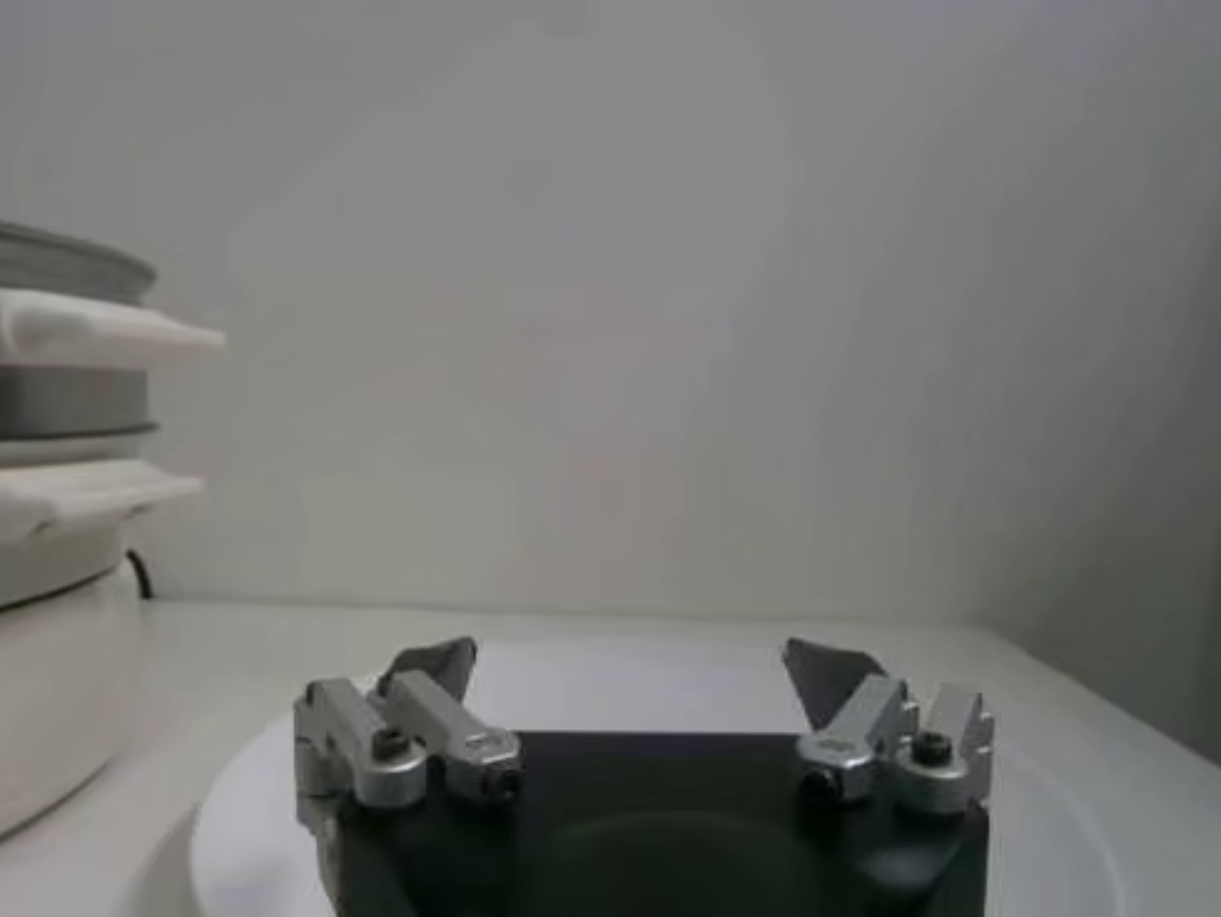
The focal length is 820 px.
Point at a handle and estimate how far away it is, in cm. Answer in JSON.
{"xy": [13, 325], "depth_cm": 26.7}
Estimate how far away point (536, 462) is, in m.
0.62
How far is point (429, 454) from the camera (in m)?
0.61
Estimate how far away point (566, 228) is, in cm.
59.6
